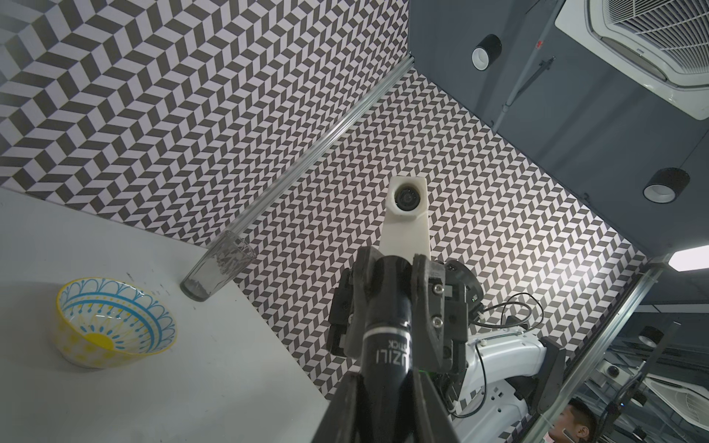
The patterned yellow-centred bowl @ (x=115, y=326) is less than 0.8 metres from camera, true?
Yes
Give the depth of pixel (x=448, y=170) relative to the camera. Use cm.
83 centimetres
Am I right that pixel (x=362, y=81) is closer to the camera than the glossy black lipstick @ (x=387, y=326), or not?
No
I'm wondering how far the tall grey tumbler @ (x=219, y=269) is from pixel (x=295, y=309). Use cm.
27 centimetres
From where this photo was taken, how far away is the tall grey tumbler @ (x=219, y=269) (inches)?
22 inches
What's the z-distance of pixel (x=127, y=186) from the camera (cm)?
51 centimetres
